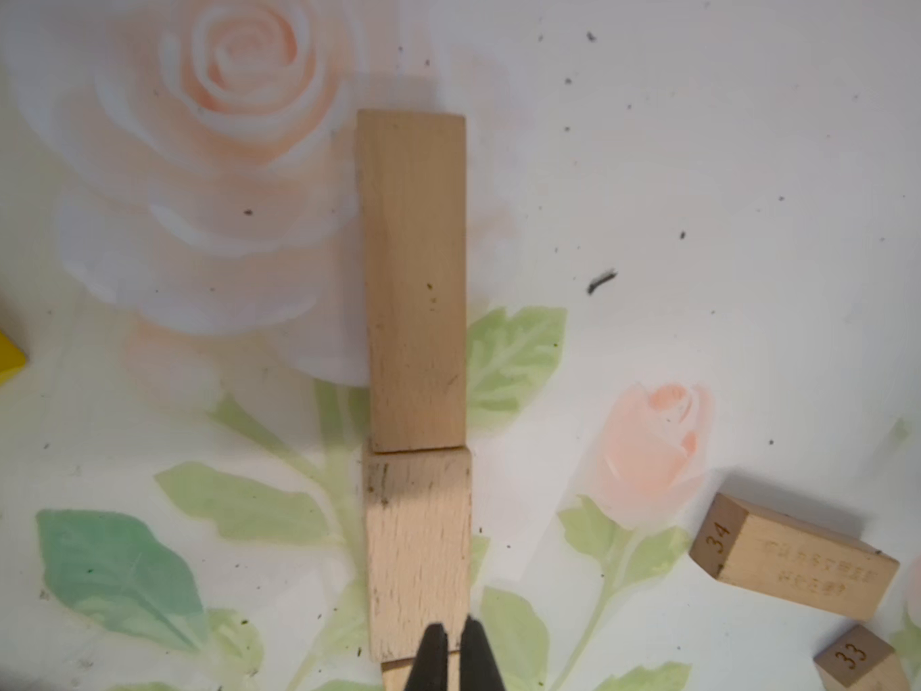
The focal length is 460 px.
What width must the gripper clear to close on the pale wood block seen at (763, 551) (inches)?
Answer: 1.0 in
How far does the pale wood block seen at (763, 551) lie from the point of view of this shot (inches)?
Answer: 6.0 in
